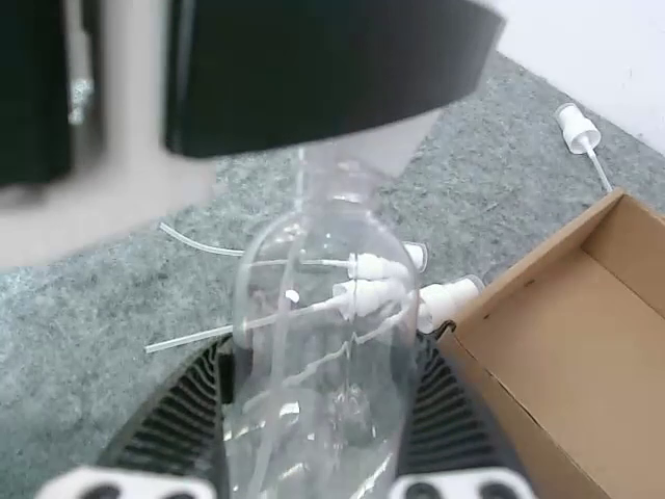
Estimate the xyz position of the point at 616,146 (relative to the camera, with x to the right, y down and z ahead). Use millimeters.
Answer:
(235, -89, 402)

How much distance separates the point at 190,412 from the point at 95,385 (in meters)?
0.153

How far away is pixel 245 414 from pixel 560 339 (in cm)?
21.9

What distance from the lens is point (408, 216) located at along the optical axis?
31.7 cm

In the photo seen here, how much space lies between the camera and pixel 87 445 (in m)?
0.203

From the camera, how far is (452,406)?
0.317 ft

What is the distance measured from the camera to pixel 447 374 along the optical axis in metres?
0.107

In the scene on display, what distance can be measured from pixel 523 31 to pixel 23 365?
46.1 cm

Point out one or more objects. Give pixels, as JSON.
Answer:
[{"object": "clear bottle", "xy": [311, 355]}]

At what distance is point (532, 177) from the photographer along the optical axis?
356mm

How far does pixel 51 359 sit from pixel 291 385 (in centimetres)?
16.4

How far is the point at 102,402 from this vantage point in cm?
21.4

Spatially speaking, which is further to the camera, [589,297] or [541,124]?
[541,124]

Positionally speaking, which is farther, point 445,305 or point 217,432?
point 445,305

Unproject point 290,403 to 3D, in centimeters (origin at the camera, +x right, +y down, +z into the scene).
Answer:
(-1.3, 3.8, 11.5)

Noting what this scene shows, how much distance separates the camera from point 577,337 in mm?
275

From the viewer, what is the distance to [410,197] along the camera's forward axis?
327mm

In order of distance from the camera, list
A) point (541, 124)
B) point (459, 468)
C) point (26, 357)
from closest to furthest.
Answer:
point (459, 468) → point (26, 357) → point (541, 124)
